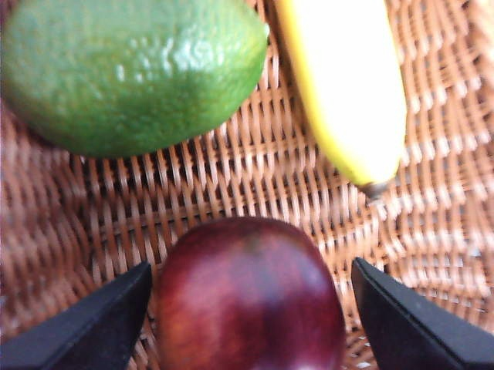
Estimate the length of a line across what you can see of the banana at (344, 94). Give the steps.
Physical size ≈ 3.8 cm
Edges: (302, 104), (401, 81)
Size in the image = √((401 − 302)² + (104 − 81)²) = 102 px
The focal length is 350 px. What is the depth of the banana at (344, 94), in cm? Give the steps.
Distance from the camera = focal length × physical size ÷ size in the image = 350 × 3.8 ÷ 102 = 13.0 cm
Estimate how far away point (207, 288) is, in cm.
9.7
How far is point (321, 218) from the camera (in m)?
0.166
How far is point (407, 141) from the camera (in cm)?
15.4
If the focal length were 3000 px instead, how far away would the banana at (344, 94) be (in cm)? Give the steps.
Distance from the camera = focal length × physical size ÷ size in the image = 3000 × 3.8 ÷ 102 = 111.8 cm
